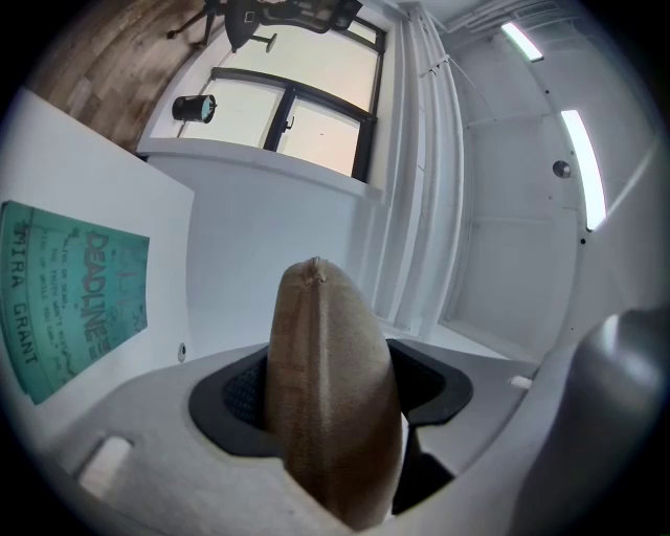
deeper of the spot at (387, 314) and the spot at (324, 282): The spot at (387, 314).
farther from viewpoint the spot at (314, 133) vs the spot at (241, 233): The spot at (314, 133).
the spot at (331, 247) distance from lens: 115.1 cm.
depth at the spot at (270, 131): 107.7 cm.
